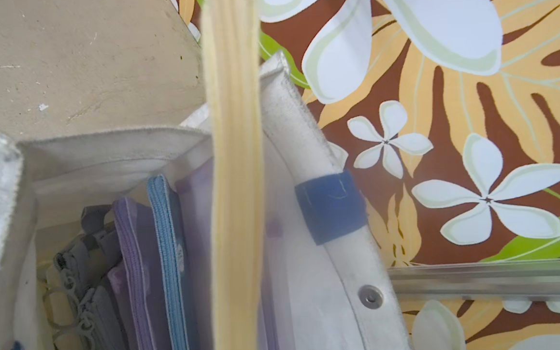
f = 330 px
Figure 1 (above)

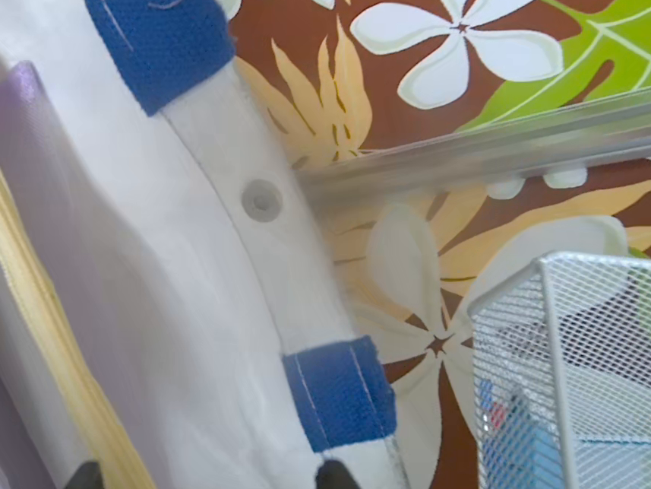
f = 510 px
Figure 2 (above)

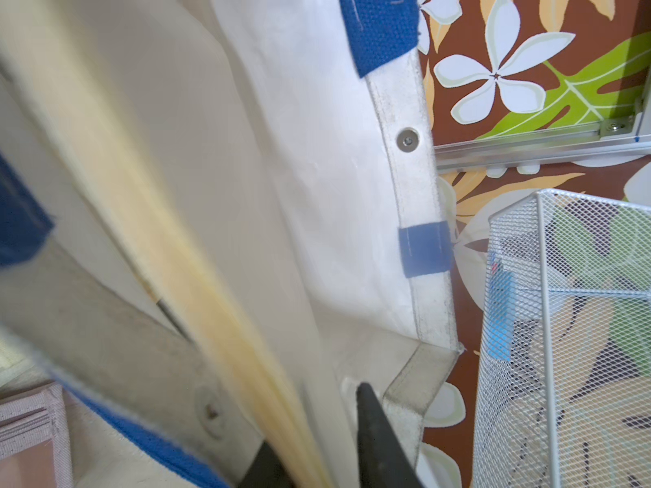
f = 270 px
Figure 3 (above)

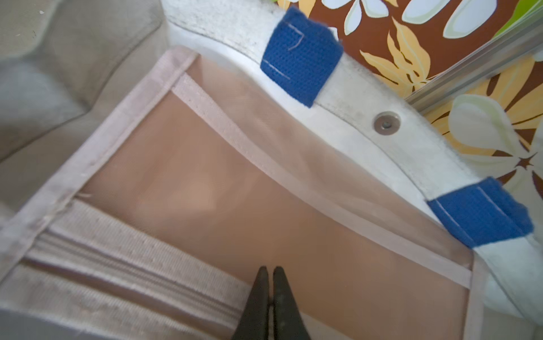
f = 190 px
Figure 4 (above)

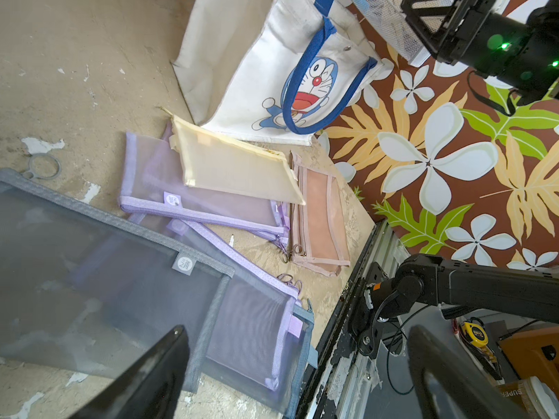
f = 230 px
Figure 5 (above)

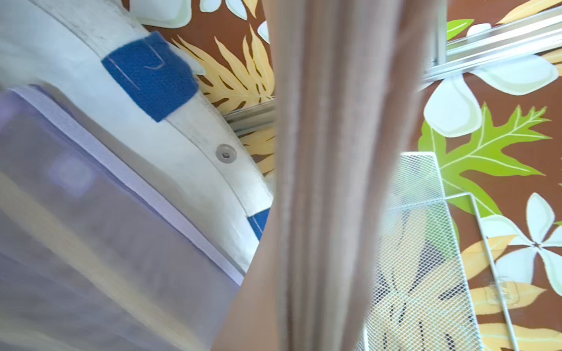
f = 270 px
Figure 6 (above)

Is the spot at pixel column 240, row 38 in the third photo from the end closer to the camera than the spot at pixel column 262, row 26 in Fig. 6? yes
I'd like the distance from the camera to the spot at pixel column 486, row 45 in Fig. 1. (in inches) approximately 13.5 inches
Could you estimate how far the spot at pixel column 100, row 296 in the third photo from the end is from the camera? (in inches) approximately 2.9 inches
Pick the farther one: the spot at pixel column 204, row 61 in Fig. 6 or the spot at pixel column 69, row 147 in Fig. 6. the spot at pixel column 204, row 61 in Fig. 6
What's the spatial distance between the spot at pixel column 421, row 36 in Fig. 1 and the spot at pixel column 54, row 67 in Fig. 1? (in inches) approximately 14.4 inches
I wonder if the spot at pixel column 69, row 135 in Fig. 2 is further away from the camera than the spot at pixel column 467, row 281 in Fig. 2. no
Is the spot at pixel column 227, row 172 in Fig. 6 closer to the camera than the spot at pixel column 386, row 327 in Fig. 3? yes
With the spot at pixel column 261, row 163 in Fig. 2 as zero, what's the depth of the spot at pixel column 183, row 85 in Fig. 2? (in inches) approximately -0.9 inches
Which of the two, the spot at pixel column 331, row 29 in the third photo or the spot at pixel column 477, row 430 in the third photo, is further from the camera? the spot at pixel column 477, row 430 in the third photo
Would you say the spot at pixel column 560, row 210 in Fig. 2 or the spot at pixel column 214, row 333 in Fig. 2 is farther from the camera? the spot at pixel column 560, row 210 in Fig. 2
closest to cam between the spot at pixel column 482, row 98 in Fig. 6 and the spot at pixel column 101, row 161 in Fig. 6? the spot at pixel column 101, row 161 in Fig. 6
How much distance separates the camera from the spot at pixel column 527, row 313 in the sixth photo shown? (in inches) approximately 9.4 inches
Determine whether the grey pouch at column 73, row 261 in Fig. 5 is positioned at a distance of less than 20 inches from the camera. yes
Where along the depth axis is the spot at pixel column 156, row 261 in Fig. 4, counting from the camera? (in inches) approximately 3.3 inches
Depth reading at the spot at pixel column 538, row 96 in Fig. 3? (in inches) approximately 13.7 inches
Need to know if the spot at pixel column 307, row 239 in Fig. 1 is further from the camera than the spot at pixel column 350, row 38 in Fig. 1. no
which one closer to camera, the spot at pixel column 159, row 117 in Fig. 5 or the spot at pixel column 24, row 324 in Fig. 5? the spot at pixel column 24, row 324 in Fig. 5
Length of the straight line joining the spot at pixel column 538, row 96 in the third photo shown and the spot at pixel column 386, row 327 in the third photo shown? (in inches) approximately 13.7 inches
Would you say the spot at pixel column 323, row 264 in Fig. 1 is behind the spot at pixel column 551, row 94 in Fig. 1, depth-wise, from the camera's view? no
